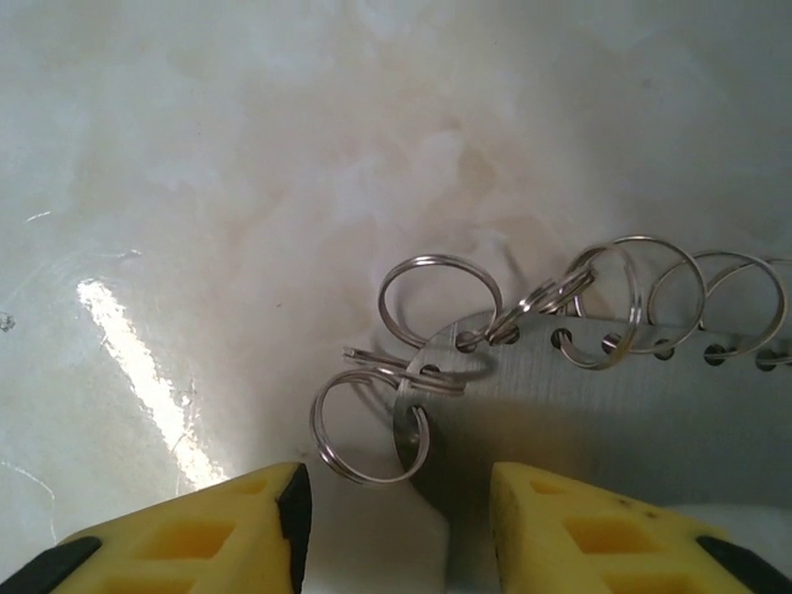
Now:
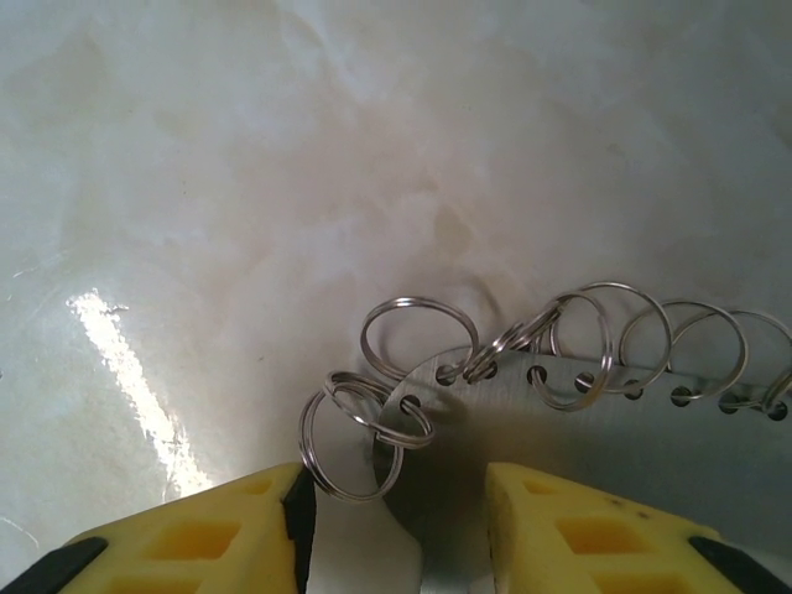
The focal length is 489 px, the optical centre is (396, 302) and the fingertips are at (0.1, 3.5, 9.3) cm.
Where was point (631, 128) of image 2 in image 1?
[665, 63]
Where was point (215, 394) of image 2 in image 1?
[233, 341]
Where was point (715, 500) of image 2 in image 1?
[751, 463]
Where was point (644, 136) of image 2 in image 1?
[678, 72]
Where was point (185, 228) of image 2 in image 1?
[198, 170]
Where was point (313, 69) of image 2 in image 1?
[332, 3]
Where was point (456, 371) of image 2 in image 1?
[477, 338]
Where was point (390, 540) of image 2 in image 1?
[417, 517]
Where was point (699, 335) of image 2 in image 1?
[735, 287]
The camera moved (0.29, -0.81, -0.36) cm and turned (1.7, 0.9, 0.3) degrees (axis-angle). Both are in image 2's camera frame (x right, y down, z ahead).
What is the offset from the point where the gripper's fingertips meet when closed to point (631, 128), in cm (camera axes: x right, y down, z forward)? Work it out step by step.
Match in image 1: (665, 63)
Lens distortion: small
Without the rotation = (665, 63) rotated by (-1.7, -0.9, -0.3) degrees = (650, 81)
Parallax in y = 81 - 128 = -47 px
Pixels from centre = 81 - 302 = -221 px
Depth = (focal length * move down - pixels from centre * move ahead) / parallax = (489 * (-0.81) - (-221) * (-0.36)) / (-47) = (-396.09 - 79.56) / (-47) = -475.65 / (-47) = 10.1 cm
Right of the camera = (x - centre x) * depth / focal length = (631 - 396) * 10.1 / 489 = 4.9 cm
Down from the camera = (y - centre y) * depth / focal length = (128 - 302) * 10.1 / 489 = -3.6 cm
From the fingertips = (right, down, depth) - fingertips = (4.9, -3.6, 10.1) - (0.1, 3.5, 9.3) = (4.8, -7.1, 0.8) cm
Between the fingers? no
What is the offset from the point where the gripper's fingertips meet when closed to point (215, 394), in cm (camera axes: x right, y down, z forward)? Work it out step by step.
Match in image 1: (233, 341)
Lens distortion: small
Without the rotation = (233, 341) rotated by (-1.7, -0.9, -0.3) degrees = (224, 357)
Parallax in y = 357 - 394 = -37 px
Pixels from centre = 357 - 302 = 55 px
Depth = (focal length * move down - pixels from centre * move ahead) / parallax = (489 * (-0.81) - 55 * (-0.36)) / (-37) = (-396.09 - (-19.8)) / (-37) = -376.29 / (-37) = 10.2 cm
Right of the camera = (x - centre x) * depth / focal length = (215 - 396) * 10.2 / 489 = -3.8 cm
Down from the camera = (y - centre y) * depth / focal length = (394 - 302) * 10.2 / 489 = 1.9 cm
From the fingertips = (right, down, depth) - fingertips = (-3.8, 1.9, 10.2) - (0.1, 3.5, 9.3) = (-3.9, -1.6, 0.9) cm
Between the fingers? maybe
